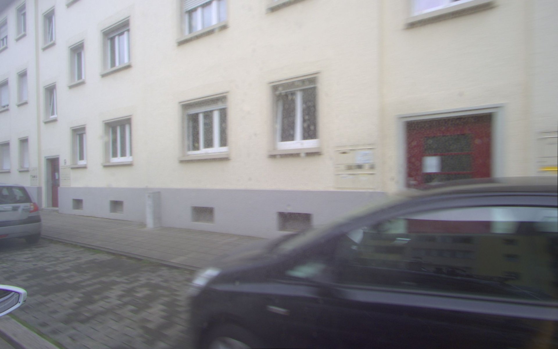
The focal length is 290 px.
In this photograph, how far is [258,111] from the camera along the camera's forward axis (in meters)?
6.50

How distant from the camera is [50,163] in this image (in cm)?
1305

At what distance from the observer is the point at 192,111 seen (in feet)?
25.6

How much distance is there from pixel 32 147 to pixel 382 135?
51.9 feet

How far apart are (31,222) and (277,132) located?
6078 mm

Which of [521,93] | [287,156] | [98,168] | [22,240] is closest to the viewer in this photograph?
[521,93]

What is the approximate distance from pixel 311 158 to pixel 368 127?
4.08 ft

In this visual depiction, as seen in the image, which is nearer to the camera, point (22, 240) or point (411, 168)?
point (411, 168)

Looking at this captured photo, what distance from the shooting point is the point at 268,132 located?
20.6ft

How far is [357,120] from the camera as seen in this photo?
532 cm

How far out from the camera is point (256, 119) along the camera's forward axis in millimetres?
6502

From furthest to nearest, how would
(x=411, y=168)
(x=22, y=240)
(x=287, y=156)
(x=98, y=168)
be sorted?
(x=98, y=168), (x=22, y=240), (x=287, y=156), (x=411, y=168)

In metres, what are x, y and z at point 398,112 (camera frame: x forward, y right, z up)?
(5.08, 2.13, 1.16)

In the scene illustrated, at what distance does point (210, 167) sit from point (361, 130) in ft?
12.7

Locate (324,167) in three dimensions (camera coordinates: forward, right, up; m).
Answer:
(5.67, 0.90, 0.23)

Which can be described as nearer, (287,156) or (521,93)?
(521,93)

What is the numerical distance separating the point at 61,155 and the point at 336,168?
1235 centimetres

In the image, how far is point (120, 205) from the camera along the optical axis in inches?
392

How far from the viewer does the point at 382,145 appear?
5169 mm

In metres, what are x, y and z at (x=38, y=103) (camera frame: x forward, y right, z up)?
(13.03, -10.99, 3.37)

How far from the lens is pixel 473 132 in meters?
4.66

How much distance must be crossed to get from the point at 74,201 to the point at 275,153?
31.7ft

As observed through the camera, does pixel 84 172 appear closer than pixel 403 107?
No
